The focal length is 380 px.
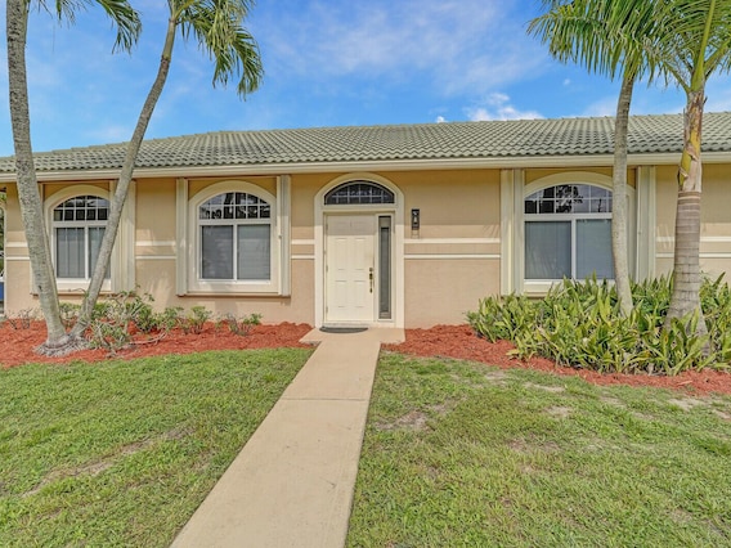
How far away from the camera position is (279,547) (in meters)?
2.15

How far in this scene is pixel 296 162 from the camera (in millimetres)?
7621

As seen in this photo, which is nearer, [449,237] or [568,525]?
[568,525]

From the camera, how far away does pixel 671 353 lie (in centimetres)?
509

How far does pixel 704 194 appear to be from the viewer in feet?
24.5

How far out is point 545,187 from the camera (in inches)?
309

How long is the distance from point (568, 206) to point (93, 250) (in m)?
10.5

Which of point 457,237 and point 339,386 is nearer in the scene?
point 339,386

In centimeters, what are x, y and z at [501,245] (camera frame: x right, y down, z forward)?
(278, -60, 786)

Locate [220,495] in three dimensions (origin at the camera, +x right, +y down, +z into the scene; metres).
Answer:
(-0.99, 1.52, 2.59)

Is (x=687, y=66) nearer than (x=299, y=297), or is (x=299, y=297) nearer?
(x=687, y=66)

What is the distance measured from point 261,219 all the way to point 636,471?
7480mm

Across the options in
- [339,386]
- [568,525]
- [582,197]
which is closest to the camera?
[568,525]

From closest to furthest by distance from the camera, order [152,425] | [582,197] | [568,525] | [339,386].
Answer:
[568,525]
[152,425]
[339,386]
[582,197]

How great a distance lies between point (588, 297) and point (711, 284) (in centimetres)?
252

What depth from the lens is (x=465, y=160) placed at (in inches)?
288

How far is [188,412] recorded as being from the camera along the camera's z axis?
385cm

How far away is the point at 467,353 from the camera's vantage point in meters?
6.02

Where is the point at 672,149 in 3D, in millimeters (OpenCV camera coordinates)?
(5494, -2226, 6917)

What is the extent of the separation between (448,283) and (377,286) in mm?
1490

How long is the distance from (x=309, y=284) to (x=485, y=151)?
4.48 meters

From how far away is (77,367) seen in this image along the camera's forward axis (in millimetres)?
5354

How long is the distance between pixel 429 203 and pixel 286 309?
12.5 ft
